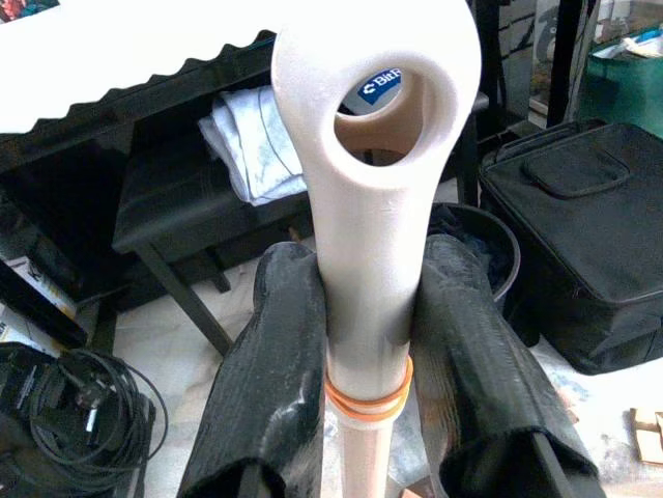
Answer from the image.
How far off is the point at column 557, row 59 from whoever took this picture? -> Approximately 94.7 cm.
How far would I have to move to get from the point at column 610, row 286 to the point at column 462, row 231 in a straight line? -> Roughly 25.4 cm.
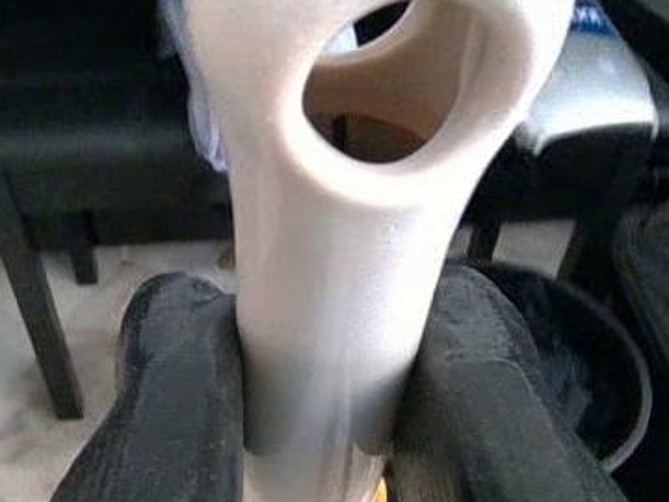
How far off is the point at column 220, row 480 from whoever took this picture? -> Approximately 6.2 cm.
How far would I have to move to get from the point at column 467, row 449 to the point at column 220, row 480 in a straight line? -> Roughly 2.1 cm.
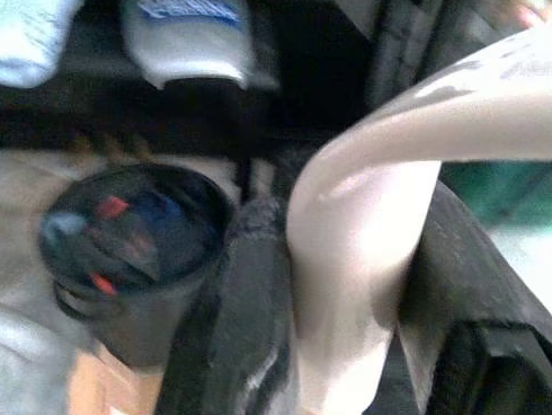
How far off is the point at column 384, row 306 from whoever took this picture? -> Approximately 7.6 cm.
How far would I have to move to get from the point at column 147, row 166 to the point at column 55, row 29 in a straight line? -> Roughly 23.7 cm.
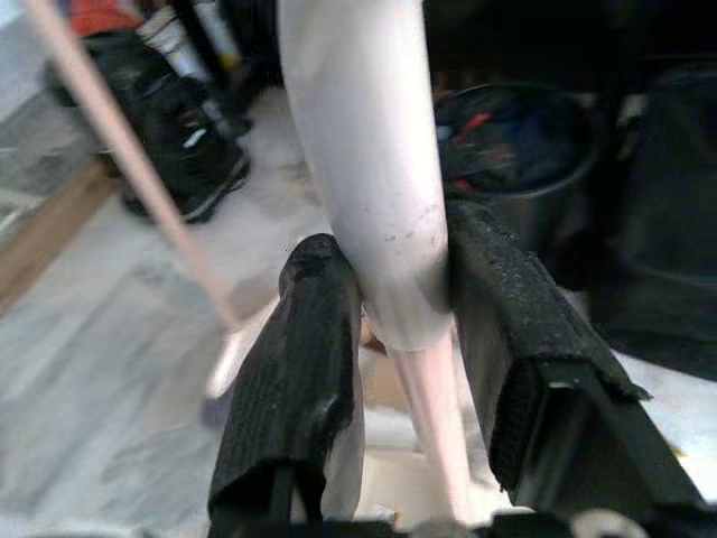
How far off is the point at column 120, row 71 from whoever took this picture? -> Approximately 82.2 cm.
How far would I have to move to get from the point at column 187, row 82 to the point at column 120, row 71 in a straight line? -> Roughly 12.0 cm.
